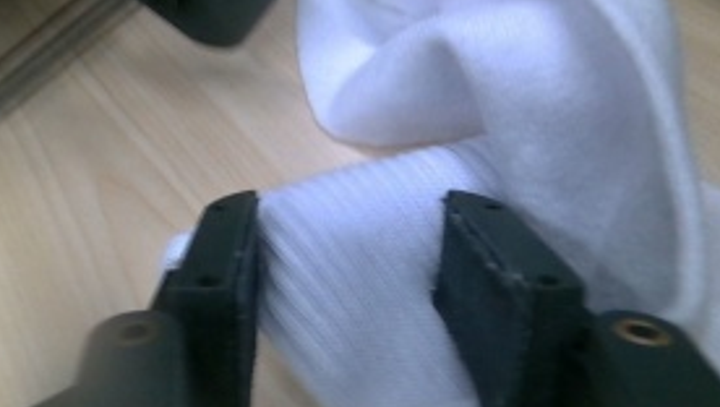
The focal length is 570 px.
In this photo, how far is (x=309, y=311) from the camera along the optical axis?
0.087 metres

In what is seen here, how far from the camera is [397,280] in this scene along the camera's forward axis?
9.1cm

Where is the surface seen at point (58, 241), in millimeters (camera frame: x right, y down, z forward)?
(-79, 10, 142)

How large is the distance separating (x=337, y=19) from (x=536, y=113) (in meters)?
0.067

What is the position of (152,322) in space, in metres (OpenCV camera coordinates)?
(-0.025, 0.014, 0.067)

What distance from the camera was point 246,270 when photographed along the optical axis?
3.02 inches

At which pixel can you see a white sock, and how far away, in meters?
(533, 87), 0.088 meters

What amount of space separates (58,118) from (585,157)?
5.63 inches

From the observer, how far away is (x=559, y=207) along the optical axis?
0.293ft

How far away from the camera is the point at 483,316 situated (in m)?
0.078

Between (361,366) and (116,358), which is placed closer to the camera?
(116,358)

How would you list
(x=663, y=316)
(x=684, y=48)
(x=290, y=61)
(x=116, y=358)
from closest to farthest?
(x=116, y=358), (x=663, y=316), (x=684, y=48), (x=290, y=61)

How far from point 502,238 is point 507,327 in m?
0.013

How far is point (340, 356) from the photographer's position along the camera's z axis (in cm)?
8.5

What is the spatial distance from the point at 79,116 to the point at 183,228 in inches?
2.15

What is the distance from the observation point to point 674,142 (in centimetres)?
8.2

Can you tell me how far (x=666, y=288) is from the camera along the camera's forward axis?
0.272ft

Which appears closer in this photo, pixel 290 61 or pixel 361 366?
pixel 361 366
